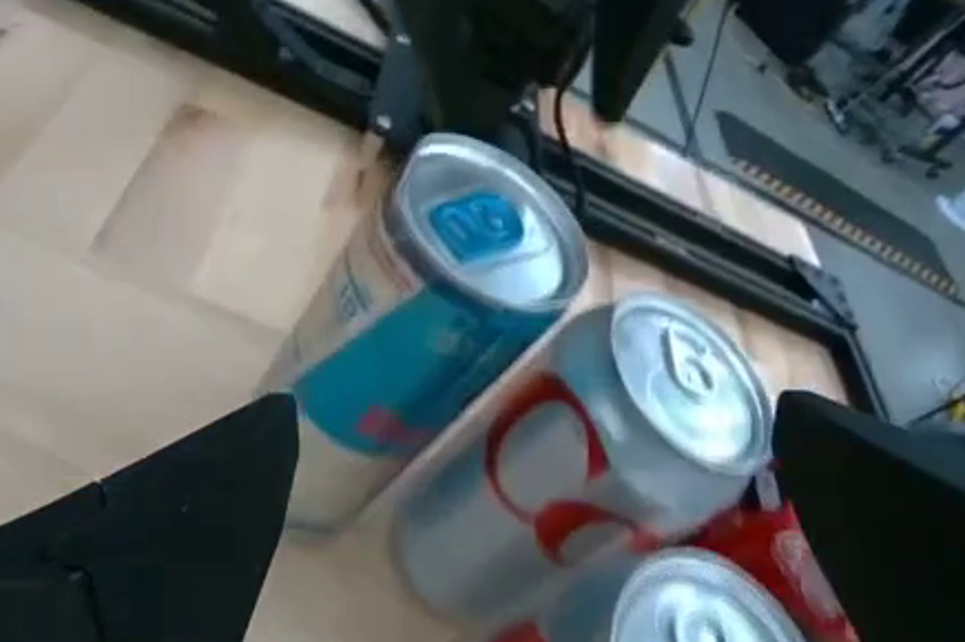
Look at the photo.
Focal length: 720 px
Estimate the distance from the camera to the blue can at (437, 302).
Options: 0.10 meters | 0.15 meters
0.15 meters
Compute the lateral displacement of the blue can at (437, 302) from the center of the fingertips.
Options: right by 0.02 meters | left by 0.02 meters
left by 0.02 meters
